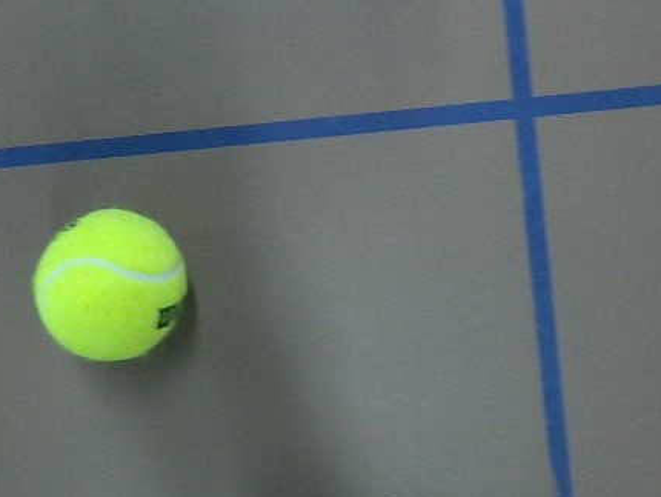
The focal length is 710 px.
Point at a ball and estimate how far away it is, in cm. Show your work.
Position in the image: (109, 279)
Endpoints: (51, 333), (171, 237)
Apparent span = √((171 − 51)² + (333 − 237)²) = 154 px
Actual span ≈ 6.6 cm
Depth = focal length × actual span ÷ apparent span = 710 × 6.6 ÷ 154 = 30.4 cm
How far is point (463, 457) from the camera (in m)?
0.362
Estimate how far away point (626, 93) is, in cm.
35.4
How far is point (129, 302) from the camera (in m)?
0.302
